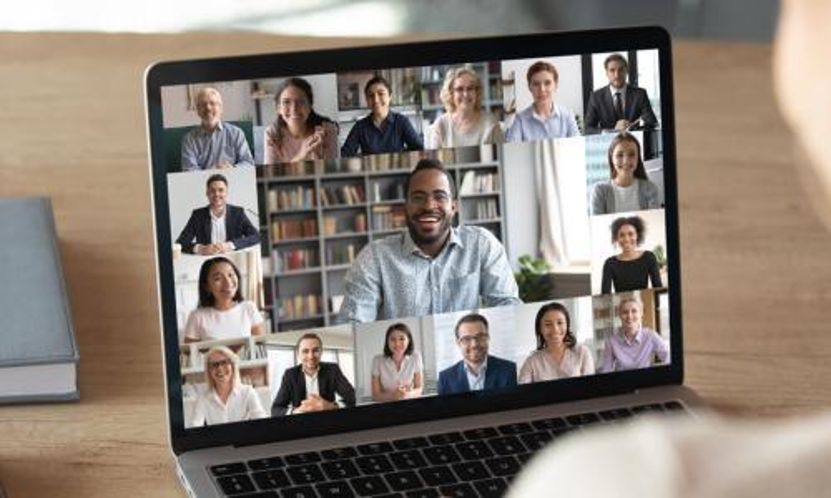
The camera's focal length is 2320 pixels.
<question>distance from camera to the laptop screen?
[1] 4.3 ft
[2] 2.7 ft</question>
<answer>1</answer>
